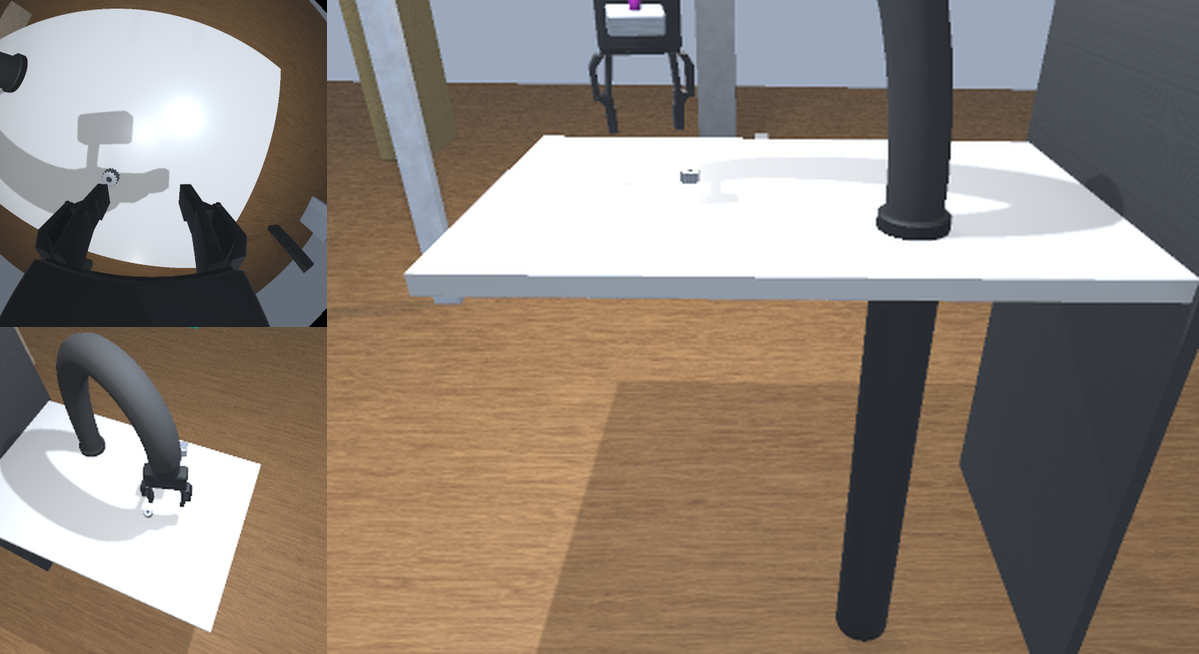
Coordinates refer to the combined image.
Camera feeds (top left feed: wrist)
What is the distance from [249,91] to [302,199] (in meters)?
2.276

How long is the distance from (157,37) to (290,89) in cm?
158.3

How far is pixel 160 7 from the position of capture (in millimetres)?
624

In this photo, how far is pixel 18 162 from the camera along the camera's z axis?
0.641 feet

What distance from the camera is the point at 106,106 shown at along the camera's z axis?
0.613 ft

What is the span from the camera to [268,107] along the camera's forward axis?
0.202m

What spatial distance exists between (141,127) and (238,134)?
0.160 metres

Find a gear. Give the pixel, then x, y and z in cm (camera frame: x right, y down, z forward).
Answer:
[109, 180], at (-8.6, 2.7, 21.0)

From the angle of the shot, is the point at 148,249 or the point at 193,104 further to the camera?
the point at 148,249

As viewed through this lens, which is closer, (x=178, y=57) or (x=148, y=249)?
(x=178, y=57)

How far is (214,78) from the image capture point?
18.5cm

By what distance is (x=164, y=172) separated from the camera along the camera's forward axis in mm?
223

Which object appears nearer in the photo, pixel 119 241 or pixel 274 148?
pixel 119 241

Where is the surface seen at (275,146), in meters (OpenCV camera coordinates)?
(1.054, -0.150, 1.030)

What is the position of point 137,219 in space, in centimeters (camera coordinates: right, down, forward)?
(-4.7, 10.5, 24.7)

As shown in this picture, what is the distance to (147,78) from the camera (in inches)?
7.07

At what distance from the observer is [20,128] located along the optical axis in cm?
17.6

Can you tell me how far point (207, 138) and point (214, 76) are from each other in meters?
0.103
